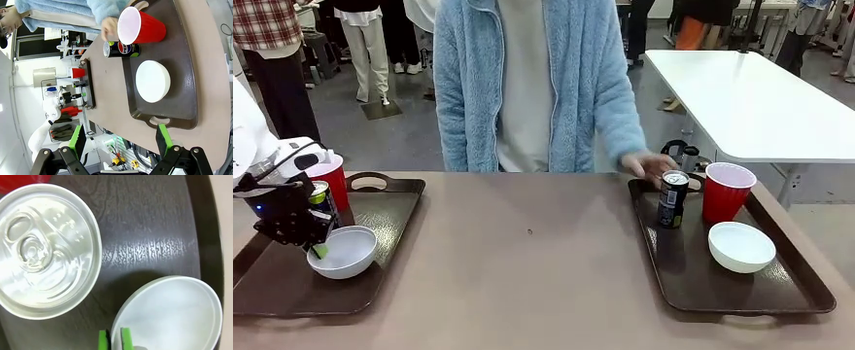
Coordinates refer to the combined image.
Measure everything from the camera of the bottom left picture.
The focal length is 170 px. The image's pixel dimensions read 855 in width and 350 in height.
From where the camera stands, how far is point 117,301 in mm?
175

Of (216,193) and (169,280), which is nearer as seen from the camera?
(169,280)

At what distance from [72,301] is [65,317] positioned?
0.029m

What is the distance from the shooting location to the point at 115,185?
0.525ft

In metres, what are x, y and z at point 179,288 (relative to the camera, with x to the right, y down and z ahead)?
(0.060, 0.024, 0.154)

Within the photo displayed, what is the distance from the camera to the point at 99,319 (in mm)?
173

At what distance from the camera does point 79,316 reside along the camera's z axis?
168 millimetres

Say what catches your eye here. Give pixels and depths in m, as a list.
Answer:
- slim black soda can [38, 251]: 0.141 m

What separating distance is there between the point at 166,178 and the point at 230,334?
273 mm

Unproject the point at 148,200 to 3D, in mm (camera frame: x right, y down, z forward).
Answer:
(34, -65, 170)

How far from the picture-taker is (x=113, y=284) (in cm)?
17.2

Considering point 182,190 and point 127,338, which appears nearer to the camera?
point 127,338

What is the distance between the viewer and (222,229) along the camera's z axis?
0.676 feet

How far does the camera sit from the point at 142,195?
16.8 centimetres

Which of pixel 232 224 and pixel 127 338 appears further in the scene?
pixel 232 224

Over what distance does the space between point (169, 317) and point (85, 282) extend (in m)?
0.091

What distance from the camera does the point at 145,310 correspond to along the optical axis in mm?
157
